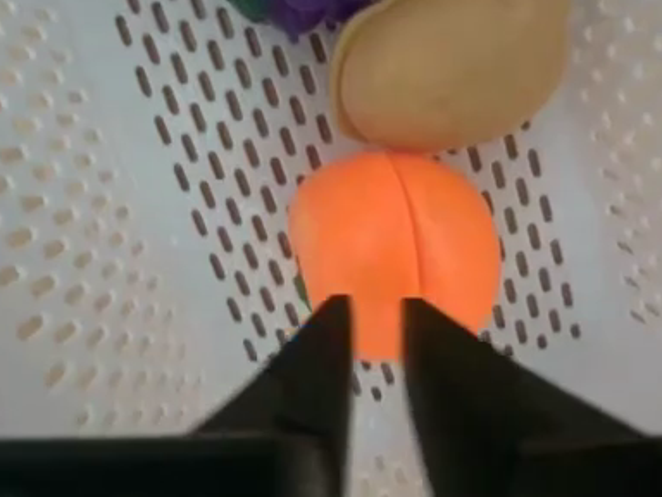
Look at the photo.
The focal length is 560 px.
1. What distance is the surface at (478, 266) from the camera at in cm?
~12.9 centimeters.
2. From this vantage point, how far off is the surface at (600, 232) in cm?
~16.6 centimeters.
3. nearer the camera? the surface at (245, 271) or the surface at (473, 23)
The surface at (473, 23).
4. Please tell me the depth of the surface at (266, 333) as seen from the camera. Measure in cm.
~17.1 centimeters.
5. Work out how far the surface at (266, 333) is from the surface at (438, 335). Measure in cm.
~9.2 centimeters.
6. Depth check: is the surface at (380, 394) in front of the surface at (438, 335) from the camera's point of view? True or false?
False.
